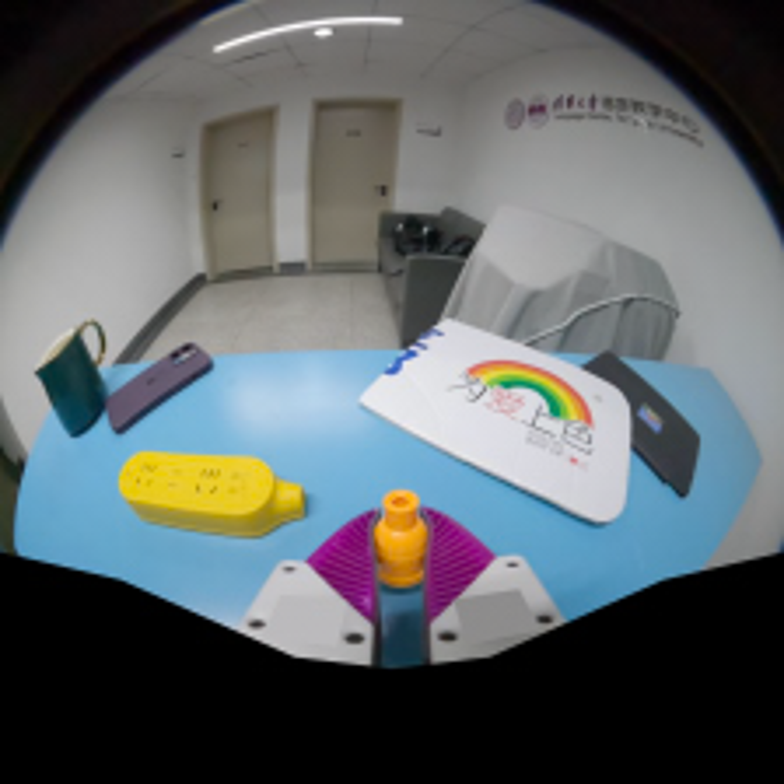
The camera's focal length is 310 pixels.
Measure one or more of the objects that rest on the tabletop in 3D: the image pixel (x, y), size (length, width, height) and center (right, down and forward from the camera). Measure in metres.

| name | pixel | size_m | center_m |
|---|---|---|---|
| yellow power strip | [229, 495] | [0.176, 0.056, 0.034] | [-0.151, 0.081, 0.192] |

